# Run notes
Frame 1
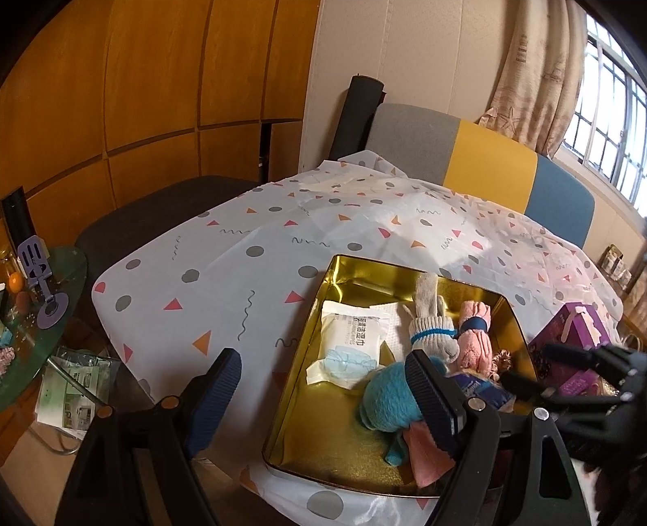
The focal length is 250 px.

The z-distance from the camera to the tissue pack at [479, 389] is 17.9cm.
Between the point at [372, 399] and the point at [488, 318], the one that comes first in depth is the point at [372, 399].
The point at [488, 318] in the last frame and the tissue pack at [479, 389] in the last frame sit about 13.3cm from each other.
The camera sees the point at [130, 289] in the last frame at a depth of 29.8cm.
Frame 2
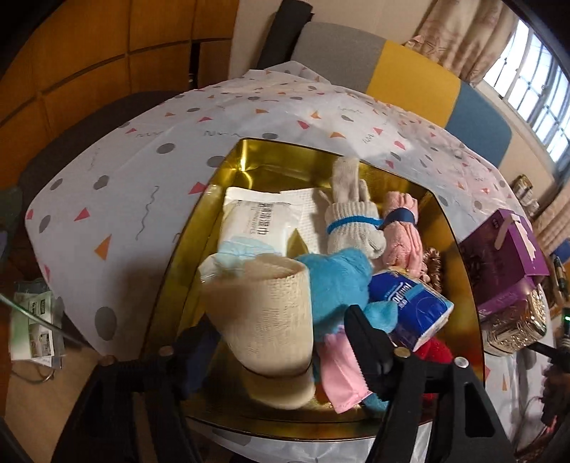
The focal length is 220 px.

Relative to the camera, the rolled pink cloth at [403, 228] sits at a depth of 19.6cm.
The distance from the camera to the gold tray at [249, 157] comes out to 26.1cm.
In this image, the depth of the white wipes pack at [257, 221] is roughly 18.5cm.
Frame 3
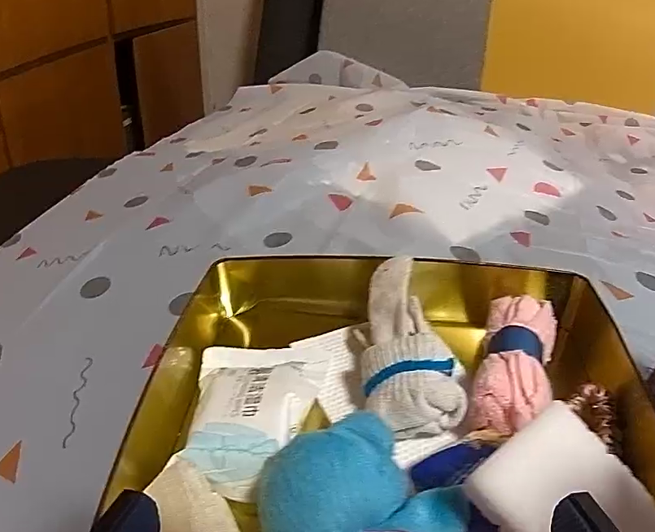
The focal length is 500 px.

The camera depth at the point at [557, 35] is 86.5cm.
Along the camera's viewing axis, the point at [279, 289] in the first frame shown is 34.4cm out.
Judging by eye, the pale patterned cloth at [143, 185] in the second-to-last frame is 23.5cm from the camera.
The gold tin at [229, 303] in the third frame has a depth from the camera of 37.1cm.
